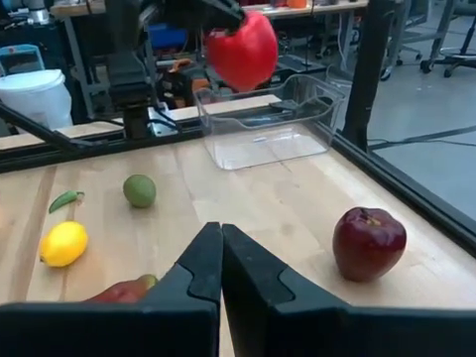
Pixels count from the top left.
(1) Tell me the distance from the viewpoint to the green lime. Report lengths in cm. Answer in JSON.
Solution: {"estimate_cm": 49.9}
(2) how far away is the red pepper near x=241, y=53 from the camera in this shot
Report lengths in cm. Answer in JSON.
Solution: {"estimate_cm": 35.2}
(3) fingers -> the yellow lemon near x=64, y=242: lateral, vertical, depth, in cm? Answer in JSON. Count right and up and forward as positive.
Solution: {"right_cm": -17.4, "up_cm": -16.0, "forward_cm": 25.4}
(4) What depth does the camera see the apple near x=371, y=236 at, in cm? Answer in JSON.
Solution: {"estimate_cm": 32.9}
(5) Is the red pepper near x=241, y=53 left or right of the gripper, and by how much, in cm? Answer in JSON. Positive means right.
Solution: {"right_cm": 4.0}
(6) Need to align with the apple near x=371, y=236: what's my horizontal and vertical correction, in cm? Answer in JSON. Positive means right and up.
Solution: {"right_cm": 17.0, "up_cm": -11.5}
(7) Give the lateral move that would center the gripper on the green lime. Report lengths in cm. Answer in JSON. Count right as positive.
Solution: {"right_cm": -9.7}
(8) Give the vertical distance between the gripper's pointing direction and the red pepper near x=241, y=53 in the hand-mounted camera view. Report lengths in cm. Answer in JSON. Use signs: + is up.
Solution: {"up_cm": 6.1}
